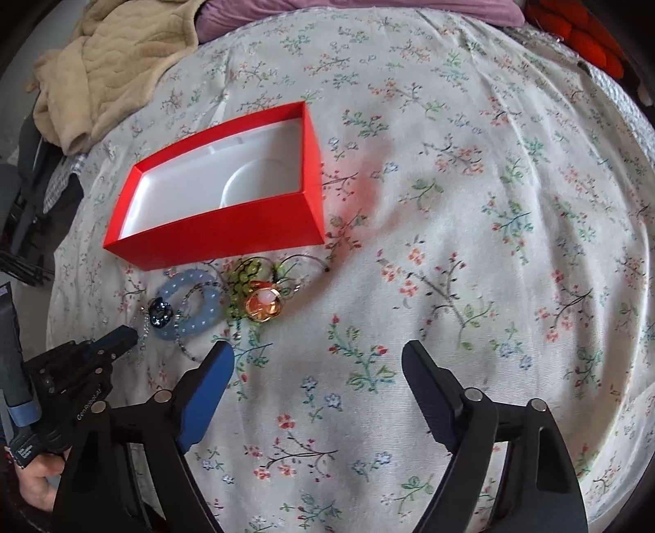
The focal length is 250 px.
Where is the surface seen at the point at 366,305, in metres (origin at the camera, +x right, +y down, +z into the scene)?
(0.027, 0.017, 0.150)

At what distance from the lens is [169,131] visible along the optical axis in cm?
26.6

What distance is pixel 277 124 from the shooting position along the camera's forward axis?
0.165m

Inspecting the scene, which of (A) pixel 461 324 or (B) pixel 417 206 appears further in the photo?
(B) pixel 417 206

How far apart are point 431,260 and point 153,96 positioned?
1.774ft

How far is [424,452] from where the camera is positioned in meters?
0.112

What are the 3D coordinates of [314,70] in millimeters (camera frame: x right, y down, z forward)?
(-8, -259, 236)

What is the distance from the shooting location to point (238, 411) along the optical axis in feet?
0.478

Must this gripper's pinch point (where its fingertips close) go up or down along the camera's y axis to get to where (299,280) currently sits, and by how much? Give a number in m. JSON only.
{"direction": "up", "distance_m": 0.035}

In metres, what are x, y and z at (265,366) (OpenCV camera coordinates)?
(-0.036, 0.058, 0.155)

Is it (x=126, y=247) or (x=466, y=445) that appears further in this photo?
(x=126, y=247)

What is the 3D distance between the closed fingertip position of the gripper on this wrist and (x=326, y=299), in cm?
3.7

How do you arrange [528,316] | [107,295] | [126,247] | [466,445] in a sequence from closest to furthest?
[466,445]
[528,316]
[126,247]
[107,295]

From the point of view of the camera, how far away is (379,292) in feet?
0.491

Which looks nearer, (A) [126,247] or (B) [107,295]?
(A) [126,247]

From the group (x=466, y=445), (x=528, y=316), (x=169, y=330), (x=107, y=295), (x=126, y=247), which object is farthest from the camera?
(x=107, y=295)

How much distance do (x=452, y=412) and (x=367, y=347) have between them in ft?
0.270

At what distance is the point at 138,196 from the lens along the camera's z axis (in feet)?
0.605

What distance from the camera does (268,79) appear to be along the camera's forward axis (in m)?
0.251

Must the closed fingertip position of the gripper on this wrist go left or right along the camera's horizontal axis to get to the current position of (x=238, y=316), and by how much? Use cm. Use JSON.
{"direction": "left", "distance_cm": 5.7}

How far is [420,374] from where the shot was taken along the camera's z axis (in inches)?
3.40

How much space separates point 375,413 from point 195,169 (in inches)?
8.79

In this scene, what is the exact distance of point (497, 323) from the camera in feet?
0.418

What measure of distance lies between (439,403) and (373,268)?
0.095 meters

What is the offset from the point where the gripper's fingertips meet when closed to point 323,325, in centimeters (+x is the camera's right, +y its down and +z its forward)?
(0.1, -0.7, 2.5)

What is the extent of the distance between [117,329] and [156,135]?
28.7 cm

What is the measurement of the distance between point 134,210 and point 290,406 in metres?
0.211
